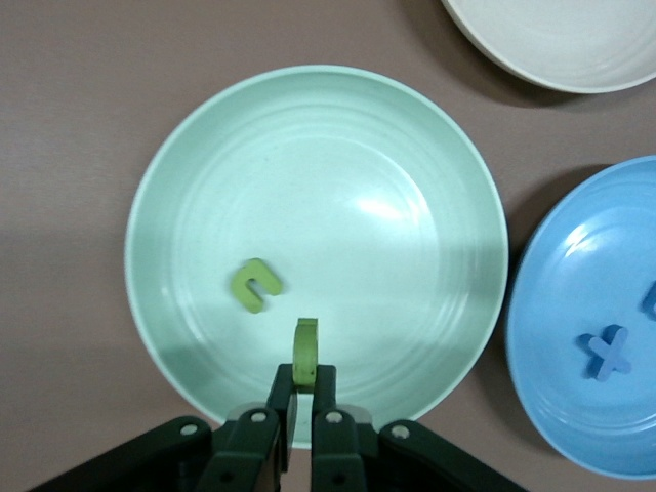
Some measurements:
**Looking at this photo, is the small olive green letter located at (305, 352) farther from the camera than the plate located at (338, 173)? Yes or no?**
No.

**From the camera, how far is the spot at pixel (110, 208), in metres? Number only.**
0.21

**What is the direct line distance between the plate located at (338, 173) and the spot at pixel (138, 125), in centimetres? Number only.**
11

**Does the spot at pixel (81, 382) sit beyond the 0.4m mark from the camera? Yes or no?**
No.

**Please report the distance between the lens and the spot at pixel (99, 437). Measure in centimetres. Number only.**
22

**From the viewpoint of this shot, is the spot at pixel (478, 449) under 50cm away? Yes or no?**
Yes.

